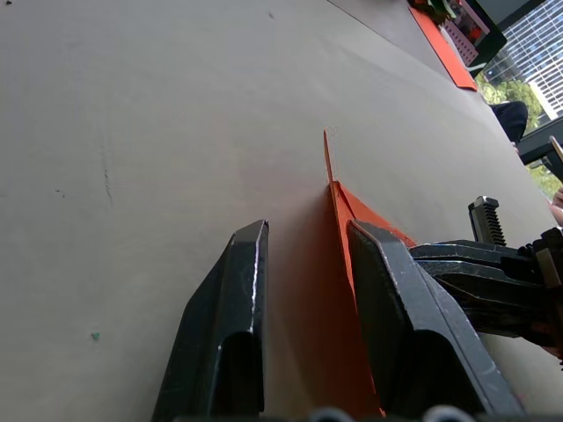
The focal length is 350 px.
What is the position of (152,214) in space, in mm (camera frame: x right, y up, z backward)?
(-38, -1, -102)

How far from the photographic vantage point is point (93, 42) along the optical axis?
0.117 metres

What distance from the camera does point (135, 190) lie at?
0.334 ft

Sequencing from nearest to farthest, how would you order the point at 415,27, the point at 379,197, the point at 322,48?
the point at 379,197 → the point at 322,48 → the point at 415,27

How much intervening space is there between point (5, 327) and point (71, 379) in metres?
0.017

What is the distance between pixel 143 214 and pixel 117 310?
0.028 meters

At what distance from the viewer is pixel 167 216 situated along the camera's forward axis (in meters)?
0.104

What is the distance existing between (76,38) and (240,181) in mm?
72

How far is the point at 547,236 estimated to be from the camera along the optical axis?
166mm

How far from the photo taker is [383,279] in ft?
0.230

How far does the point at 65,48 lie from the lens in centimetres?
10.9

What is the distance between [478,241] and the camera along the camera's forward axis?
0.202 meters

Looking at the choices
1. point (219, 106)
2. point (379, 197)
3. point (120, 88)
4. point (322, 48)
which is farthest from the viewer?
point (322, 48)

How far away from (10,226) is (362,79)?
0.248 metres

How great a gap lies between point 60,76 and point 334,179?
116 mm

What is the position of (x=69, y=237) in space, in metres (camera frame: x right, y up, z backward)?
(-0.053, -0.007, -0.085)

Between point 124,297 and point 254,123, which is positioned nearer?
point 124,297

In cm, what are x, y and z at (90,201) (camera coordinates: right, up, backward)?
(-5.1, 0.2, -9.2)

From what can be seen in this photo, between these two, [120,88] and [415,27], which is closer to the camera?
[120,88]

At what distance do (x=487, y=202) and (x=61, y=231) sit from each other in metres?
0.216

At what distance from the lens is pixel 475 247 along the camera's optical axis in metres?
0.169

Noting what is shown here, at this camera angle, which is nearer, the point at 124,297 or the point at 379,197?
the point at 124,297

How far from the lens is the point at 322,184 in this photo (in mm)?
162
